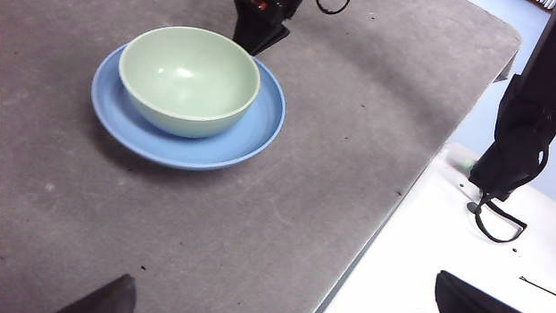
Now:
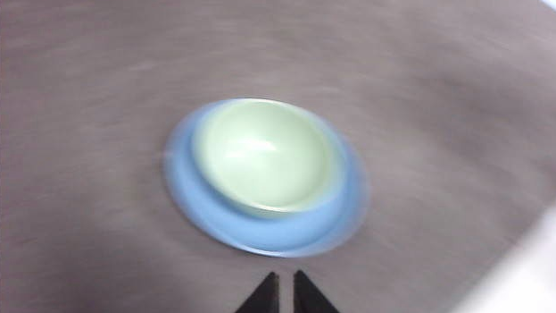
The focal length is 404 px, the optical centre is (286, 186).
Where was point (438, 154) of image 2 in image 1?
[315, 127]
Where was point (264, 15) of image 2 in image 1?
[122, 25]
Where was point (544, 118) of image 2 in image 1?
[404, 75]
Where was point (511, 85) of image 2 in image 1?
[372, 50]
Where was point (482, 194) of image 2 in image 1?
[359, 155]
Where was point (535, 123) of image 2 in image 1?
[397, 81]
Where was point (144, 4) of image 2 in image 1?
out of view
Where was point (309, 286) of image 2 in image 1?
on the gripper
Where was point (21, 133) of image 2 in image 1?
out of view
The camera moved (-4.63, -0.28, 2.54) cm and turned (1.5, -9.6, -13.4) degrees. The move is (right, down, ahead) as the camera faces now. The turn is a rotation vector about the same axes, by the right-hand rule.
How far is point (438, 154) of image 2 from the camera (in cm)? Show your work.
Match in image 1: (315, 127)
Lens distortion: small
With the camera's turn undone = (315, 127) rotated by (-1.5, 9.6, 13.4) degrees = (396, 153)
Shift in x = 396 − 438 = -42 px
Pixels from centre = 396 − 286 = 110 px
Depth = (focal length × move right − pixels from centre × move ahead) / shift = (404 × (-4.63) − 110 × 2.54) / (-42) = (-1870.52 − 279.4) / (-42) = -2149.92 / (-42) = 51.2 cm
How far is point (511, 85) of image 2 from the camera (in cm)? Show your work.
Match in image 1: (372, 50)
Lens distortion: small
With the camera's turn undone = (372, 50) rotated by (-1.5, 9.6, 13.4) degrees = (475, 87)
Shift in x = 475 − 511 = -36 px
Pixels from centre = 475 − 286 = 189 px
Depth = (focal length × move right − pixels from centre × move ahead) / shift = (404 × (-4.63) − 189 × 2.54) / (-36) = (-1870.52 − 480.06) / (-36) = -2350.58 / (-36) = 65.3 cm
